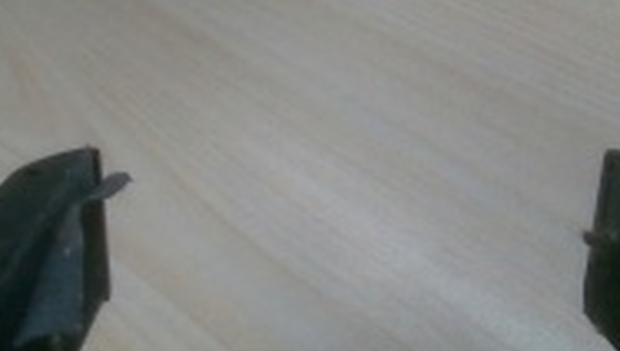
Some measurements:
Estimate the distance from the camera to the spot at pixel <363, 134>. No need to be exact. 17 cm.
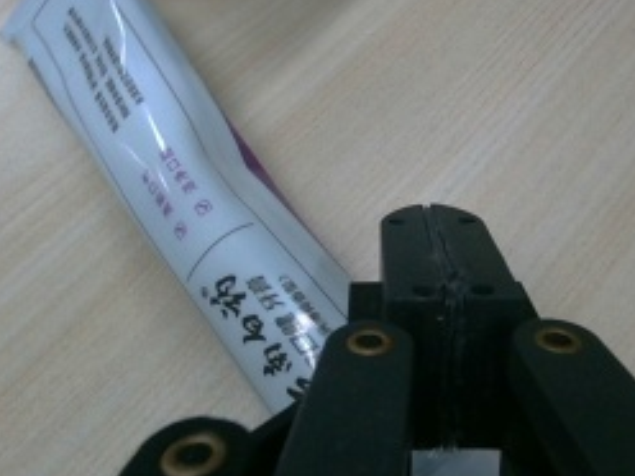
Estimate the distance from the camera to the spot at pixel <528, 62>. No need to be exact. 15 cm.
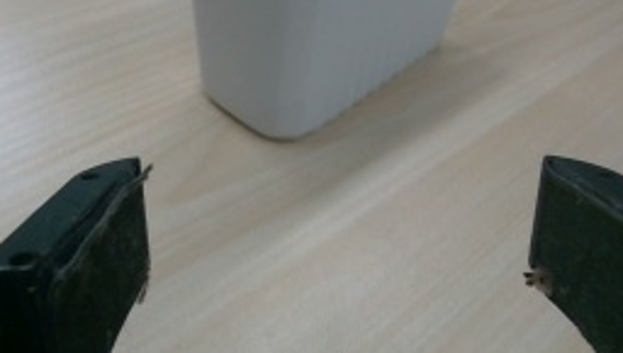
Estimate the distance from the camera to the spot at pixel <568, 98>. No need to be exact. 29 cm.
